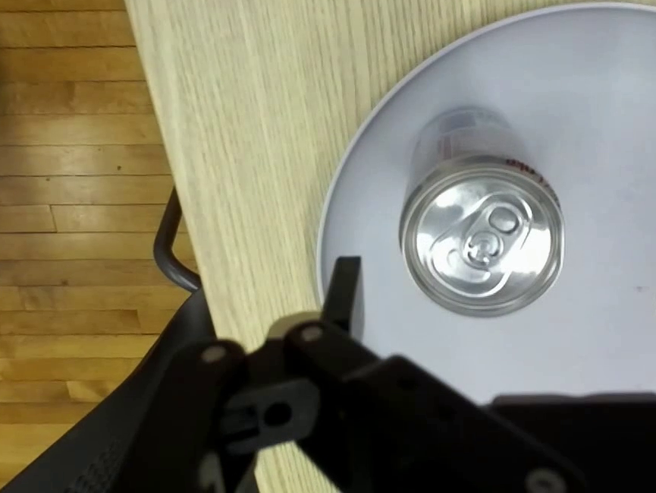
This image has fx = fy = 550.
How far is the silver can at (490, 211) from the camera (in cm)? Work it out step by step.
Physical size ≈ 5.1 cm
Endpoints: (403, 211), (560, 211)
Size in the image = 560 - 403 = 157 px
Depth = focal length · physical size / size in the image = 550 · 5.1 / 157 = 17.9 cm
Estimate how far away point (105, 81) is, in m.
0.994
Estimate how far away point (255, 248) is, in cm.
30.3
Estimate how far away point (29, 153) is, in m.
1.049
